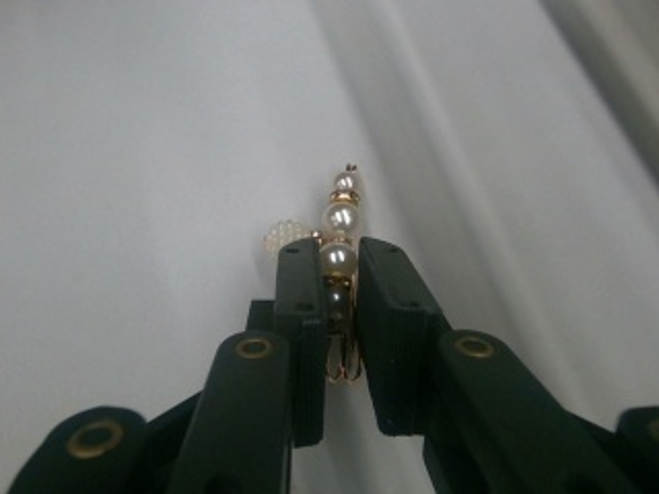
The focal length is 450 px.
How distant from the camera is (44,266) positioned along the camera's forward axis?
111mm

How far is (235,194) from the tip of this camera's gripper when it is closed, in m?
0.03

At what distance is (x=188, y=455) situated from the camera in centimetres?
4.6

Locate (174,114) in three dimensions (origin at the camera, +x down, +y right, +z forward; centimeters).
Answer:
(-3.9, -4.6, 12.9)

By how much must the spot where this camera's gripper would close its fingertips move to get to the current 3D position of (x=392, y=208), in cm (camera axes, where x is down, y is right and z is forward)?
(-1.7, 1.8, 1.2)

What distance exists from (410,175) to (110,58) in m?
0.10

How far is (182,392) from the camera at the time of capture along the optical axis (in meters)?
0.10

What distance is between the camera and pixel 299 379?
7.0cm

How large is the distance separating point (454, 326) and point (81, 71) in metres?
0.13

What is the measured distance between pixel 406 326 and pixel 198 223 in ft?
0.22

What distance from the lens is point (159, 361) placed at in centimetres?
10.5

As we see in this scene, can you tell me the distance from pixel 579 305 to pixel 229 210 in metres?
0.09

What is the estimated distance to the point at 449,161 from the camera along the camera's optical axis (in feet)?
0.43

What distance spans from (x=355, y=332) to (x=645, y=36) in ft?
0.47

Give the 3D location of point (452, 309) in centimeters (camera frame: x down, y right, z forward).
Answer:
(1.6, 3.1, 11.6)

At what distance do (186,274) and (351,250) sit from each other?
4.5cm

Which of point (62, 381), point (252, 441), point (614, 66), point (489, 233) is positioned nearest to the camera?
point (252, 441)

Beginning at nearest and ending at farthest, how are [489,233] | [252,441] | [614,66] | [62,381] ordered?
[252,441] → [62,381] → [489,233] → [614,66]

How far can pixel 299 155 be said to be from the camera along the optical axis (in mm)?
128

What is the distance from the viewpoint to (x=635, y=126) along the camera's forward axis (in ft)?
0.46

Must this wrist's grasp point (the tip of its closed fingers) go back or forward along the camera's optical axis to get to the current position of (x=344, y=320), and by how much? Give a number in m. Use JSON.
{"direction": "back", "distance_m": 0.022}

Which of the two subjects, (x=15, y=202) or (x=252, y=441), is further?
(x=15, y=202)

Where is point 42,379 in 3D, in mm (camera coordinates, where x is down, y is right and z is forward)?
(32, -69, 101)

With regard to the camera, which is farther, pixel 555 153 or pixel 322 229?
pixel 555 153

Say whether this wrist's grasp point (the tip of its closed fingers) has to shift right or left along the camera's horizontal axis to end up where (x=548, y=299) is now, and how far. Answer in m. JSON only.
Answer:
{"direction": "right", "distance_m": 0.057}

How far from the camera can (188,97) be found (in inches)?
5.17

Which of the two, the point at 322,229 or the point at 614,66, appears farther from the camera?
the point at 614,66
